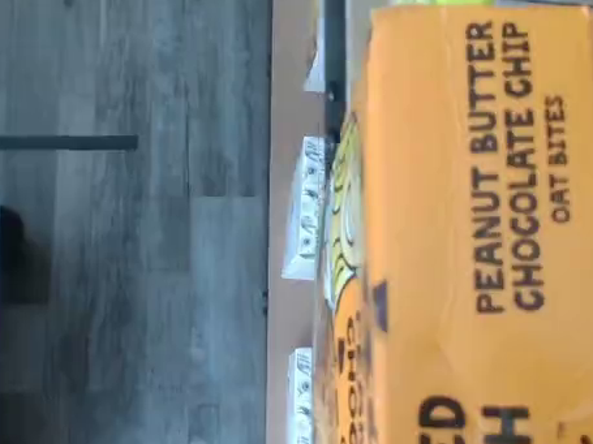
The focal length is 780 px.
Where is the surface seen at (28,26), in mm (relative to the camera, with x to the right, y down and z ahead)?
(-355, -258, 1049)

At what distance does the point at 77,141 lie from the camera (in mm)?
1019

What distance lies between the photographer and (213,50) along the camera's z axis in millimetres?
1056

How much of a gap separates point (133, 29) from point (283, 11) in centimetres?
21.0

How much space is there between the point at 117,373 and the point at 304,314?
0.246 m

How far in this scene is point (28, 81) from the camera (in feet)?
3.389

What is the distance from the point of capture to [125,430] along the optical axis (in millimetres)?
949

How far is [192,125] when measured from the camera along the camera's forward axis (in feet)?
3.391

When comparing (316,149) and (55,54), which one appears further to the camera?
(55,54)

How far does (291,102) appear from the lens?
37.99 inches

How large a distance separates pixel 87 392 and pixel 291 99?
436mm

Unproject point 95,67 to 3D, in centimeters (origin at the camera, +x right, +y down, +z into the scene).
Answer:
(-26.5, -20.4, 104.2)

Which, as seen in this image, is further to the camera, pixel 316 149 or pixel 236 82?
pixel 236 82

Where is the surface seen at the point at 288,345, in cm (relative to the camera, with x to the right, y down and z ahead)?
(-0.9, 14.4, 90.9)

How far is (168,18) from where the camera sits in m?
1.061

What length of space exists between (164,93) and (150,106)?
26 mm

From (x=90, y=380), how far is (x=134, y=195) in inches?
9.38

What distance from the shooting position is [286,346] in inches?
35.78

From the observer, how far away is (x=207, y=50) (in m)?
1.056

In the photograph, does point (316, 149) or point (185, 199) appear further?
point (185, 199)

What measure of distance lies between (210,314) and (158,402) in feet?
0.409
